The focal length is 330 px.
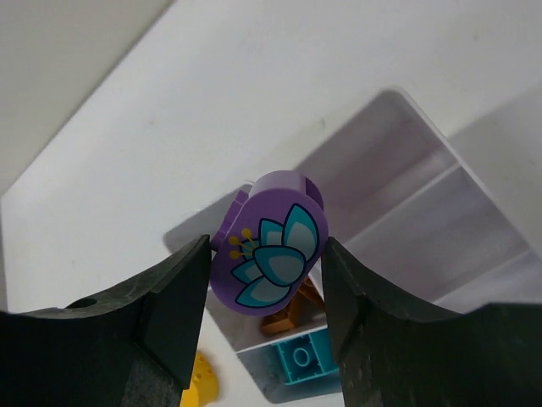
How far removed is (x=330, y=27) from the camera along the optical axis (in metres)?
0.33

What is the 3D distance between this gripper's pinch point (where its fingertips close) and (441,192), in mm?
96

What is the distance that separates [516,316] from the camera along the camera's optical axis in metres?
0.03

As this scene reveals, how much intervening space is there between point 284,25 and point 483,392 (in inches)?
15.45

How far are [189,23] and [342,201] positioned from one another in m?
0.34

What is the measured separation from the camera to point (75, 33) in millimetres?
472

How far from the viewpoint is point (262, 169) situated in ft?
1.20

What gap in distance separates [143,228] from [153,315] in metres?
0.42

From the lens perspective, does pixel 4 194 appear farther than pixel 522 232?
Yes

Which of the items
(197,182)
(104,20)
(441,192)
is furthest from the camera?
(104,20)

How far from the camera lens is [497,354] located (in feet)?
0.11

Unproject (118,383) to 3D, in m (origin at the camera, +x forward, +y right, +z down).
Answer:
(0.068, -0.033, 0.038)

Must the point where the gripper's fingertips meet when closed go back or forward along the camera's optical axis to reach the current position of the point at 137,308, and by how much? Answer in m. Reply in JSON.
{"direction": "back", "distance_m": 0.076}

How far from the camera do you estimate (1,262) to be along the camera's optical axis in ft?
2.49

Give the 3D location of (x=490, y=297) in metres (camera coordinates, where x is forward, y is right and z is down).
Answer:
(0.241, 0.155, 0.070)

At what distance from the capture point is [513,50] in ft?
0.81

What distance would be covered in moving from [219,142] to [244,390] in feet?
0.92

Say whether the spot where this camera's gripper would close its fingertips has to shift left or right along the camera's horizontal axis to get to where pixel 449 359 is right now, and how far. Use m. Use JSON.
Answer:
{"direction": "right", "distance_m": 0.028}

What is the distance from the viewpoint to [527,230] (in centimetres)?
23.4

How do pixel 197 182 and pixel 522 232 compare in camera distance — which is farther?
pixel 197 182

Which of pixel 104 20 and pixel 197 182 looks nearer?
pixel 197 182

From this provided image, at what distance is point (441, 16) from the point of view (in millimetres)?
276

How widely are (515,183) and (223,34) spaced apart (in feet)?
1.17

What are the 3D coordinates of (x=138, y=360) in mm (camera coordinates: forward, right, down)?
(73, -31, 36)

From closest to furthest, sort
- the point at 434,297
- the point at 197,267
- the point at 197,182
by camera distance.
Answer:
the point at 197,267 → the point at 434,297 → the point at 197,182

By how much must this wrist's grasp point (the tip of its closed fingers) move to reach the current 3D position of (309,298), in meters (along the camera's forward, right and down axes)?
(0.138, 0.033, 0.065)

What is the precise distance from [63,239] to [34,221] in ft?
0.45
